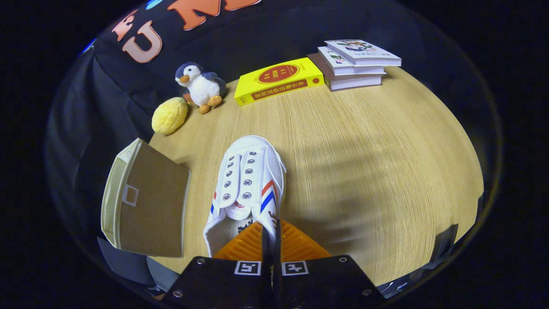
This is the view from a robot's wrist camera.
In camera coordinates, the wooden counter at column 367, row 160 has a depth of 23.5 cm.
Looking through the camera, pixel column 243, row 47 is about 51.5 cm away.
In this image, the depth of the beige fabric storage box at column 147, row 203 is roughly 20.4 cm.
Along the camera's viewing axis, the white canvas shoe at column 247, row 184 is 15.5 cm out.
Between pixel column 334, row 258 and pixel column 150, row 87, the lens is nearest to pixel column 334, row 258.
The segment joining pixel column 284, row 56 and the wooden counter at column 367, row 160 has a length of 60.1 cm.
Between pixel column 284, row 56 and pixel column 400, row 137, the one lying at greater depth is pixel column 284, row 56.
